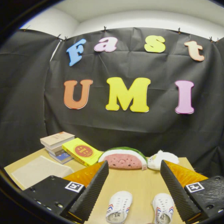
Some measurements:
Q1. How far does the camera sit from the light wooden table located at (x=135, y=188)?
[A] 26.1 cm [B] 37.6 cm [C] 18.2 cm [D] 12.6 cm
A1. B

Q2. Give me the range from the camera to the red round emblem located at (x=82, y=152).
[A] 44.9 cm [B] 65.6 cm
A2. B

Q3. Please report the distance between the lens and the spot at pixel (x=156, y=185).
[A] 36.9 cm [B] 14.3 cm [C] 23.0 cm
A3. A

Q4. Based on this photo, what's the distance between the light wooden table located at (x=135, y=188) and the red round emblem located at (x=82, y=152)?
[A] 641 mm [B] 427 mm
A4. B

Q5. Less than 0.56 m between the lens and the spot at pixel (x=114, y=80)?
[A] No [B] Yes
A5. A

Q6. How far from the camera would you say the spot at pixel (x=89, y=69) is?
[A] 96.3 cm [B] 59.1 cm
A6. A

